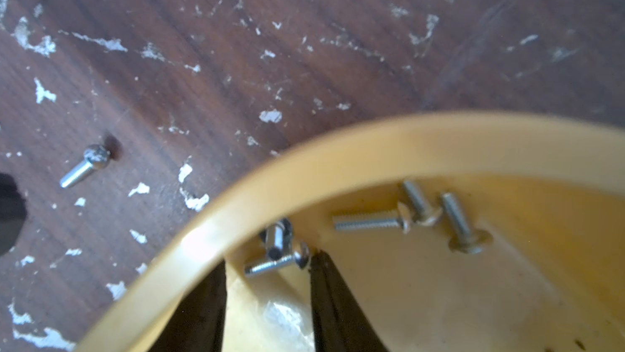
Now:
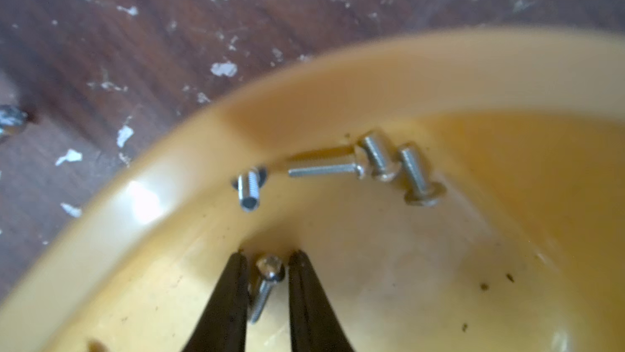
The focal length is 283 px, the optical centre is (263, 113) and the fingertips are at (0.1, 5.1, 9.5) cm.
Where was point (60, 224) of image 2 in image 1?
[128, 249]
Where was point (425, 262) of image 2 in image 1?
[476, 318]
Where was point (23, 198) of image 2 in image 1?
[101, 223]
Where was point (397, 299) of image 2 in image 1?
out of view
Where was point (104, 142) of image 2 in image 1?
[168, 177]
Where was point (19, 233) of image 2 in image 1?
[95, 254]
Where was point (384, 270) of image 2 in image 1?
[432, 324]
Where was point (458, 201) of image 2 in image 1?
[507, 250]
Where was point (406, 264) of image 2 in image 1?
[455, 319]
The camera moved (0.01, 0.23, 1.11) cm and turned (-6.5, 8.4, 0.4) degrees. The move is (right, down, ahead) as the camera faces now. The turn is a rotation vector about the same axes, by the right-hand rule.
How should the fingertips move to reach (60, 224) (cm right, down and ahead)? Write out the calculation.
Same point in image 1: (128, 249)
Lens distortion: small
Corrected for the turn = (128, 249) rotated by (6.5, -8.4, -0.4) degrees = (82, 222)
Disparity in x = 82 - 60 = 22 px
Pixels from centre = 82 - 263 = -181 px
Depth = (focal length * move right - pixels from centre * move ahead) / disparity = (283 * 0.01 - (-181) * 1.11) / 22 = (2.83 - (-200.91)) / 22 = 203.74 / 22 = 9.3 cm
Right of the camera ≈ -6.7 cm
Down from the camera ≈ 3.4 cm
From the fingertips = (right, down, depth) - fingertips = (-6.7, 3.4, 9.3) - (0.1, 5.1, 9.5) = (-6.8, -1.7, -0.2) cm
Is that point where the fingertips would close? no
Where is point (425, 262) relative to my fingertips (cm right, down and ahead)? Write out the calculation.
Same point in image 1: (476, 318)
Lens distortion: small
Corrected for the turn = (476, 318) rotated by (6.5, -8.4, -0.4) degrees = (407, 257)
Disparity in x = 407 - 425 = -18 px
Pixels from centre = 407 - 263 = 144 px
Depth = (focal length * move right - pixels from centre * move ahead) / disparity = (283 * 0.01 - 144 * 1.11) / (-18) = (2.83 - 159.84) / (-18) = -157.01 / (-18) = 8.7 cm
Right of the camera ≈ 5.0 cm
Down from the camera ≈ 4.3 cm
From the fingertips = (right, down, depth) - fingertips = (5.0, 4.3, 8.7) - (0.1, 5.1, 9.5) = (4.9, -0.8, -0.8) cm
Is that point where the fingertips would close? maybe
